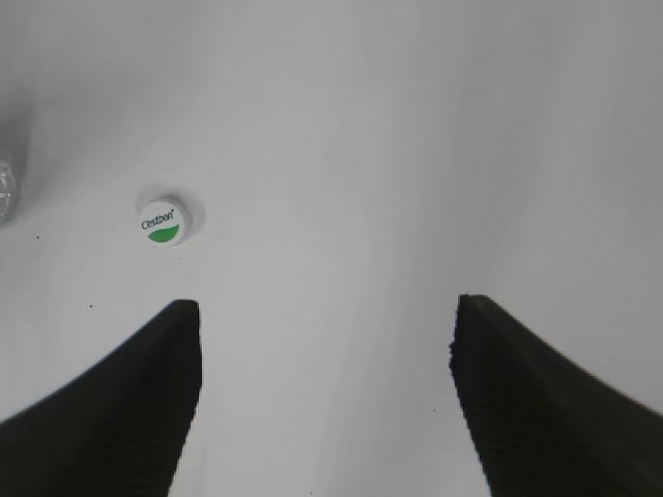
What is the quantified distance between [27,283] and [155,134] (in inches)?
5.30

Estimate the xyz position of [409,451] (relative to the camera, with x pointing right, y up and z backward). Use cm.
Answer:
(5.1, -15.0, -34.7)

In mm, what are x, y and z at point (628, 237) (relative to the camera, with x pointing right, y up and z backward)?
(183, -5, -319)

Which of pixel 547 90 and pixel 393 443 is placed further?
pixel 393 443

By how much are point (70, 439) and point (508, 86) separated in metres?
0.301

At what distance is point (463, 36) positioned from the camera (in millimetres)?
306

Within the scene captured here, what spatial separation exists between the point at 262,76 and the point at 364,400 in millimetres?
221

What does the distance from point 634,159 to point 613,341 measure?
11.5 centimetres

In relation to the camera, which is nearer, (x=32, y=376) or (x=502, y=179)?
(x=502, y=179)

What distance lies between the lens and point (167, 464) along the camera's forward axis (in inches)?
3.94

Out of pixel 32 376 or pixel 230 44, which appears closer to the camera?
pixel 230 44

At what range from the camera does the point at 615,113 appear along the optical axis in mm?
308

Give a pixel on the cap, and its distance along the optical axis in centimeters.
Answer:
(162, 221), 32.1 centimeters

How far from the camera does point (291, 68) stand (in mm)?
314

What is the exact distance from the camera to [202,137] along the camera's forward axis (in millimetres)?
323

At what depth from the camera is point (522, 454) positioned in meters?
0.085

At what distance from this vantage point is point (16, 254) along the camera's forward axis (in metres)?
0.340

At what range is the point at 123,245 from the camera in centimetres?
33.6
